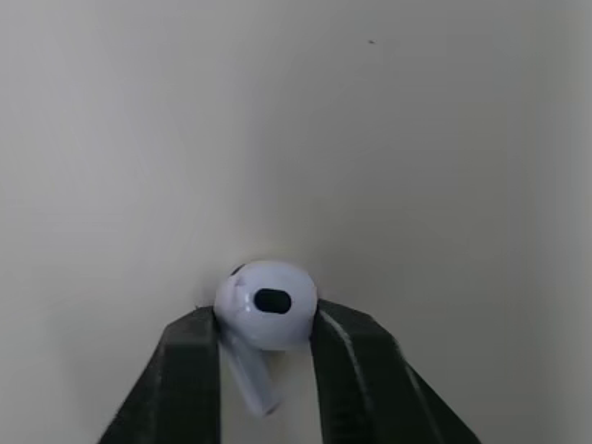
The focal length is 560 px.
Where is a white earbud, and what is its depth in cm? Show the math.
Location: (265, 306)
Edges: (235, 375), (286, 264)
Size in the image = √((286 − 235)² + (375 − 264)²) = 122 px
True size ≈ 2.2 cm
Depth = focal length × true size ÷ size in the image = 560 × 2.2 ÷ 122 = 10.1 cm
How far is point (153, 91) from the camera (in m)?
0.095
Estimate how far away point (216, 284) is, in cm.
10.4
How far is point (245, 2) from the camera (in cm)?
9.0
